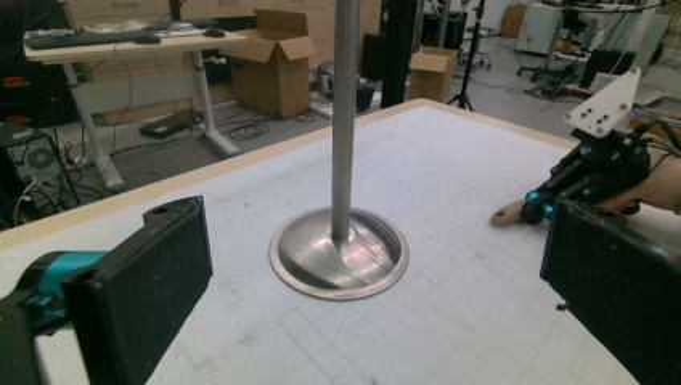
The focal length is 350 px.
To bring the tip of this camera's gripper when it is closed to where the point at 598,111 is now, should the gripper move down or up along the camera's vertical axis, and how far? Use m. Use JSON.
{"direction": "up", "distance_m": 0.093}

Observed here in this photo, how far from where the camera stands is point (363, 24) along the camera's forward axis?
3279 millimetres

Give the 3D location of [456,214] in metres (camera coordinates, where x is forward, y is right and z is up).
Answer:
(0.444, 0.148, -0.028)

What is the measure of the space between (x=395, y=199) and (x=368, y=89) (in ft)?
7.434

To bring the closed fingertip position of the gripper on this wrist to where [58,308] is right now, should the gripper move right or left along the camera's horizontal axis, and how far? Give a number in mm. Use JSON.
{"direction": "left", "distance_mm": 64}

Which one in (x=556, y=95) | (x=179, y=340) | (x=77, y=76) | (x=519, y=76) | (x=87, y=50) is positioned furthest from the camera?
(x=519, y=76)

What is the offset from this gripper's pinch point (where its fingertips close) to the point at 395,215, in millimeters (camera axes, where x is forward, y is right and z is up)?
(322, 59, -22)

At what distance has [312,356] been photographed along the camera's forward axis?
274mm

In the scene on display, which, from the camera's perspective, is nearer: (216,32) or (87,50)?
(87,50)

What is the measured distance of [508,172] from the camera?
54.3 cm

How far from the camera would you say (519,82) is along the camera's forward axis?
3463mm

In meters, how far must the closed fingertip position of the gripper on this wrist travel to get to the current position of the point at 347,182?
0.221

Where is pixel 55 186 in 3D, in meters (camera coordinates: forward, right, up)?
(1.421, -1.174, 0.022)

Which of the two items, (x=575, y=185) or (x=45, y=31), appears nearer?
(x=575, y=185)

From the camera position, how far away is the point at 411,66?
9.056 ft

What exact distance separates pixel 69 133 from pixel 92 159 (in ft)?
1.408

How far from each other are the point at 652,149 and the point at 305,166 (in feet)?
1.409

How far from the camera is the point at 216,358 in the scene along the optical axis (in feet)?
0.887

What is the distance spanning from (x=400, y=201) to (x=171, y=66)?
2110 millimetres

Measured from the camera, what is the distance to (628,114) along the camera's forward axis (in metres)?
0.346

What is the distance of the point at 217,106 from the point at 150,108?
46.5 cm

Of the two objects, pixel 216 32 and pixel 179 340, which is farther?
pixel 216 32

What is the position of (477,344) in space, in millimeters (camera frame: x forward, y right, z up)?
(287, 113, -126)

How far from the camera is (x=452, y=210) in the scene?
0.448m

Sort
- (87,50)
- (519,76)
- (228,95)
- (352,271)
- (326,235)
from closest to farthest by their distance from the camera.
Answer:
(352,271)
(326,235)
(87,50)
(228,95)
(519,76)

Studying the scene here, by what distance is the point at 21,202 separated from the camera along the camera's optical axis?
1.327 metres

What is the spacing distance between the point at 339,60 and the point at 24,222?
5.435ft
